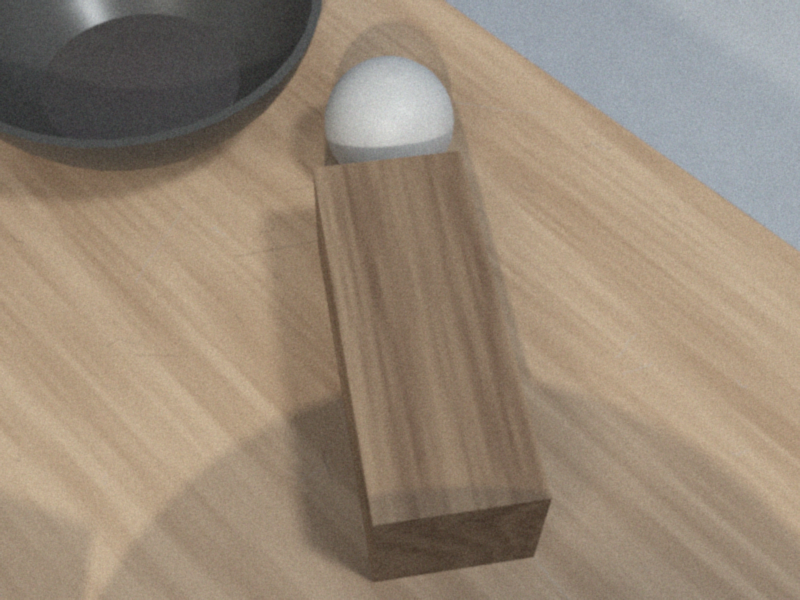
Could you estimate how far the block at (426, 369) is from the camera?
11.3 inches
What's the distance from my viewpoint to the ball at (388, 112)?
13.2 inches
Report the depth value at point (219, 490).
12.1 inches
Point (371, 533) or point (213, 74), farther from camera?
point (213, 74)
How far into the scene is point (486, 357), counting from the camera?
11.4 inches
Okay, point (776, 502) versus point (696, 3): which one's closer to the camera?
point (776, 502)
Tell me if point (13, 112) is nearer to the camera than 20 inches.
yes
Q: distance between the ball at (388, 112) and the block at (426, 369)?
3.4 inches
